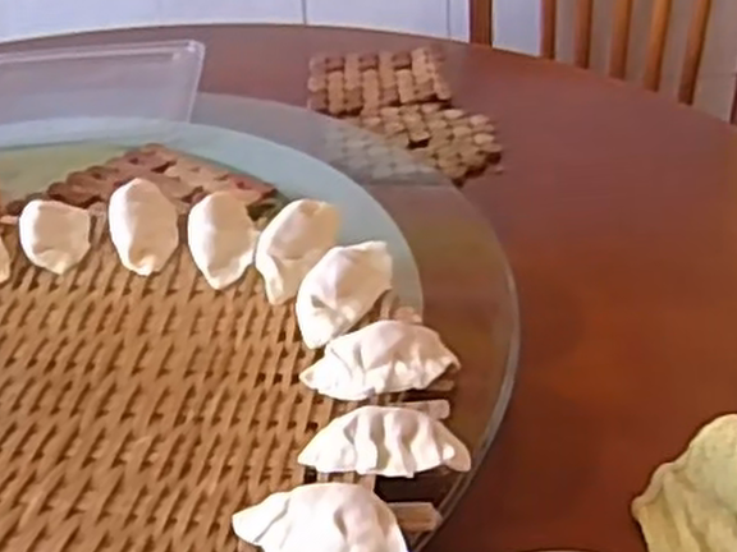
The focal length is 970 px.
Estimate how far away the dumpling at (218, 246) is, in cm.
59.5
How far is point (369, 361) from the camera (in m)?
0.487
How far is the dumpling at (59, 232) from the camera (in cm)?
61.3
